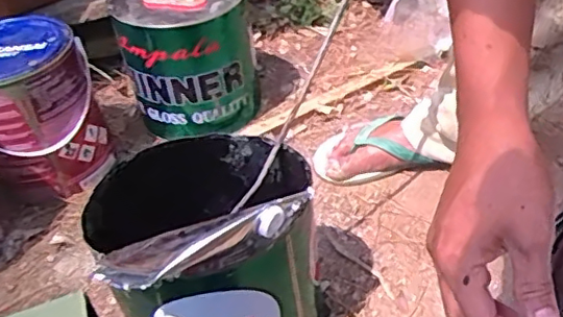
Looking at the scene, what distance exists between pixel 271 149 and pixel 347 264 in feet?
0.641

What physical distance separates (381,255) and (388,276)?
0.033m

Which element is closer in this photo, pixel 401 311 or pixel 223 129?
pixel 401 311

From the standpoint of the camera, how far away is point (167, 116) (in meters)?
0.906

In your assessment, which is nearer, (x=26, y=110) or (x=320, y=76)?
(x=26, y=110)

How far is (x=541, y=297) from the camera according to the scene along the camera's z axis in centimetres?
35.8

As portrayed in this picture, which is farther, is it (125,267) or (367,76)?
(367,76)

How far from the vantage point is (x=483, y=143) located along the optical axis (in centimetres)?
35.8

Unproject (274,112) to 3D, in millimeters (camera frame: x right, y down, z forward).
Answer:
(-9, -72, 958)

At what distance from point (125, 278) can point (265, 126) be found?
52.4 cm

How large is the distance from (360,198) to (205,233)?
392mm

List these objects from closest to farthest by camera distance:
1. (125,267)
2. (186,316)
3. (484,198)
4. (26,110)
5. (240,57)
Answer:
1. (484,198)
2. (125,267)
3. (186,316)
4. (26,110)
5. (240,57)

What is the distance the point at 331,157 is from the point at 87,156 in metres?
0.328

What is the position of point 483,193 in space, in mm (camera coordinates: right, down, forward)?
(119, 21, 355)

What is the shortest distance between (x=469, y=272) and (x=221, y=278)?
21.1 cm

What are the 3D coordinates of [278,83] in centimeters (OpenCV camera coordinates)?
(-0.3, -12.3, 102.5)

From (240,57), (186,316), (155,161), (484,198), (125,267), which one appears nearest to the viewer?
(484,198)

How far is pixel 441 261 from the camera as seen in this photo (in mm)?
369

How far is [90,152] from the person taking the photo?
86.9 cm

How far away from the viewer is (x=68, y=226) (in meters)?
0.829

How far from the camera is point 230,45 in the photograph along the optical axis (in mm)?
863

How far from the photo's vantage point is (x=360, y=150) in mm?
818

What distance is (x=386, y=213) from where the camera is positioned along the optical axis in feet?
2.569
